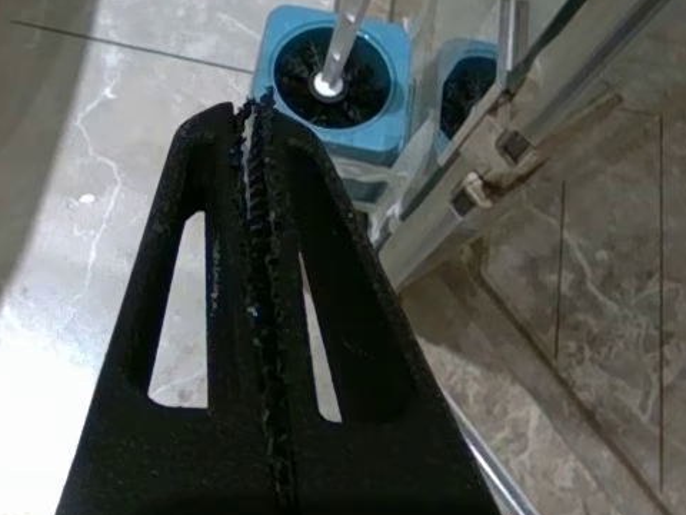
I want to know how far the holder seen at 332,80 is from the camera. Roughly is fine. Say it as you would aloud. Twenty-four inches
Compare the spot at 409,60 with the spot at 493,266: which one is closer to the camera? The spot at 409,60
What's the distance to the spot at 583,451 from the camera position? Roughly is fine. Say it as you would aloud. Twenty-eight inches
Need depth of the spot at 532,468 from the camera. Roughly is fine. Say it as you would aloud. Twenty-six inches
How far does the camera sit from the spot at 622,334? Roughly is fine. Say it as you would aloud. Twenty-nine inches
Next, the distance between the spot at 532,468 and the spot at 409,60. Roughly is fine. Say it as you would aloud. Eleven inches
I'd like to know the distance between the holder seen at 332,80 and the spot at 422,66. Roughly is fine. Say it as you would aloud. Three inches
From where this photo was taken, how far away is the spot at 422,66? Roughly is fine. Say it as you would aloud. Twenty-five inches
